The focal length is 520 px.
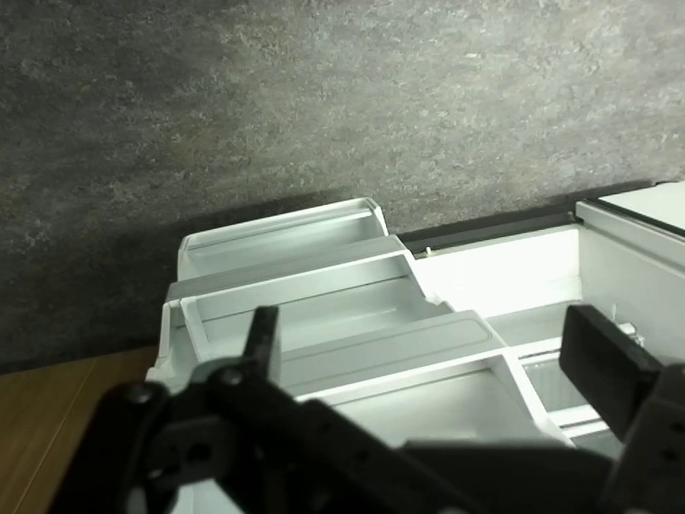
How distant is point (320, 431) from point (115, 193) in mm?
1311

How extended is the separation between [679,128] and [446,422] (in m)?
1.292

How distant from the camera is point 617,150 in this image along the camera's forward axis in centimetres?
145.8

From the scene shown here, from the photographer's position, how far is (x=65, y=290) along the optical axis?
1.319 meters

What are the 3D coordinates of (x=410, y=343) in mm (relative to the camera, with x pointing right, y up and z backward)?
(67, -86, -520)

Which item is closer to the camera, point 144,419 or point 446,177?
point 144,419

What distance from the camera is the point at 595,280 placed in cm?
130.2

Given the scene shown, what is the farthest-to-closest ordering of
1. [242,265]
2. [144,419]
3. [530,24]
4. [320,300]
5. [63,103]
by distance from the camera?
[530,24], [63,103], [242,265], [320,300], [144,419]

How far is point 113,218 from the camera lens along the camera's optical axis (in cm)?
128.4

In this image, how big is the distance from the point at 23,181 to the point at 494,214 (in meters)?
1.203

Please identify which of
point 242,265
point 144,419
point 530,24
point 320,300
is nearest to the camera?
point 144,419

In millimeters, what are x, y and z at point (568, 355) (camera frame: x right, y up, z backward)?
(68, -30, -161)

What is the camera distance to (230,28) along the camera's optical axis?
119.2 cm

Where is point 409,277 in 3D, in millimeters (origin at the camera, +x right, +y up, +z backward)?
(109, -33, -860)

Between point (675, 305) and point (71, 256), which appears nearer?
point (675, 305)

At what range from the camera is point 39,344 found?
1.349 m

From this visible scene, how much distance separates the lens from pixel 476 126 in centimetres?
136.8

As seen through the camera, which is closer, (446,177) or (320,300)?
(320,300)

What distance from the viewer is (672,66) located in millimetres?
1407

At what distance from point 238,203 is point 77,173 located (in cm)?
39.0

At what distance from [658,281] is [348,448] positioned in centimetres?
120.2

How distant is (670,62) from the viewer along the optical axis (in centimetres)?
140.3

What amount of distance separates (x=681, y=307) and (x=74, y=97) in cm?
136.5
